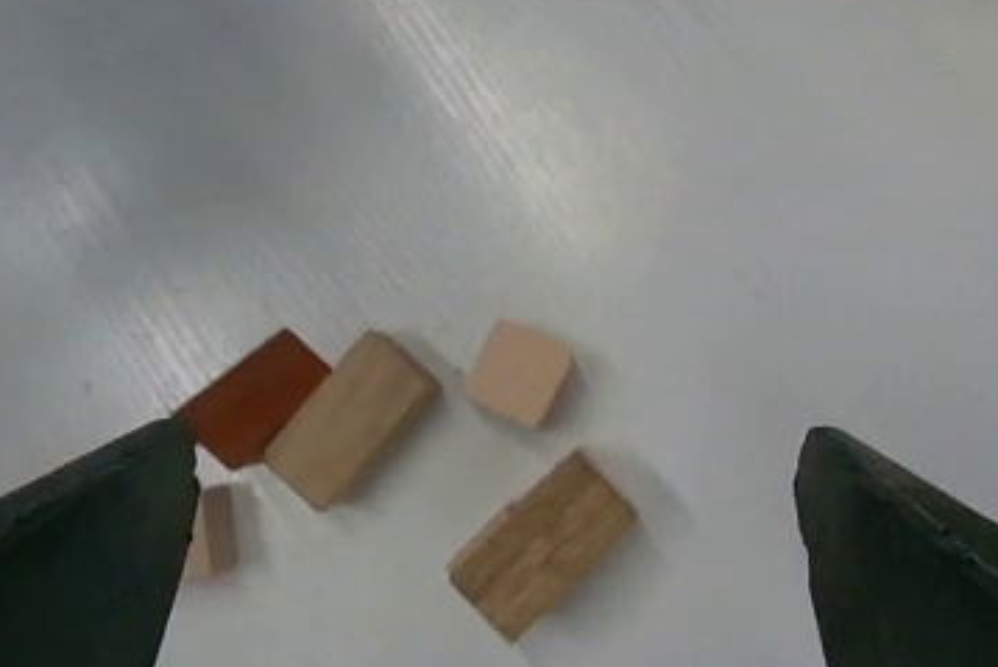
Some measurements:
Input: To set a cup down as far from the reddish block at [252, 397] as possible, which side of the image should it go on, left or right?
Output: right
Input: From which side should air be blown at the reddish block at [252, 397] to move it away from the photo's middle, right or left?
Output: right
Input: Reading the image from its left edge, does the grained brick at [544, 542] come later than the tan brick at [355, 414]?
Output: yes
